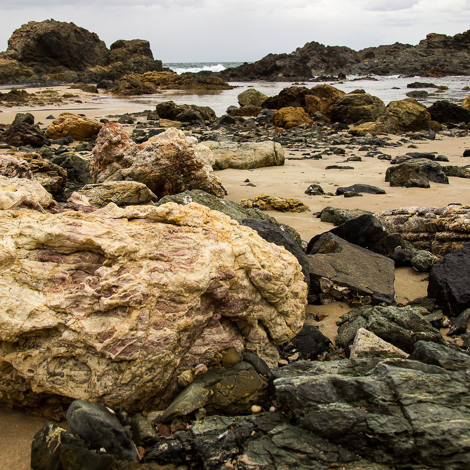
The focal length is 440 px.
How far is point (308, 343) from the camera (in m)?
2.73
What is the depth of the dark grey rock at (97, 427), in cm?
179.8
